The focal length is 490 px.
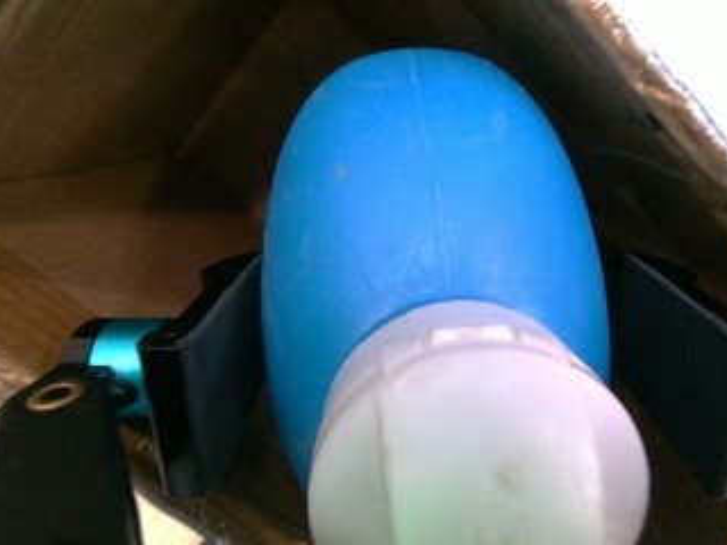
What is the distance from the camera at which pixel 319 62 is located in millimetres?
214

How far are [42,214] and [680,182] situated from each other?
0.417ft

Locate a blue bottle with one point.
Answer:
(432,194)

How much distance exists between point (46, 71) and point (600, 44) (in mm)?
98

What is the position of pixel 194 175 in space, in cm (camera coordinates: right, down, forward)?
(-7.2, -4.1, 21.7)

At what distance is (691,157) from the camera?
0.067 m

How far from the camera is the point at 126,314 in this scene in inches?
4.20

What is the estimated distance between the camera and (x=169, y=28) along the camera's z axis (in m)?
0.131

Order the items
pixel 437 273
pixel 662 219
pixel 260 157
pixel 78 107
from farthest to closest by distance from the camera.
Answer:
pixel 260 157, pixel 78 107, pixel 662 219, pixel 437 273

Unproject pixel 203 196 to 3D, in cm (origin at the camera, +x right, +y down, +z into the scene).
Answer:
(-6.5, -3.1, 20.6)

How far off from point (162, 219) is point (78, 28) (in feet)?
0.230

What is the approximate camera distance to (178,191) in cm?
18.7

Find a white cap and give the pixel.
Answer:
(478,437)

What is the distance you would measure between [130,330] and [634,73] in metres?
0.078

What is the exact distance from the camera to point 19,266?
0.312 ft

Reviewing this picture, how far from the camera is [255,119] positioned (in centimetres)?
22.2

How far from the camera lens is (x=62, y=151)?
0.410ft

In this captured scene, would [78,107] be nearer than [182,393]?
No

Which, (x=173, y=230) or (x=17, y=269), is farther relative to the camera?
(x=173, y=230)
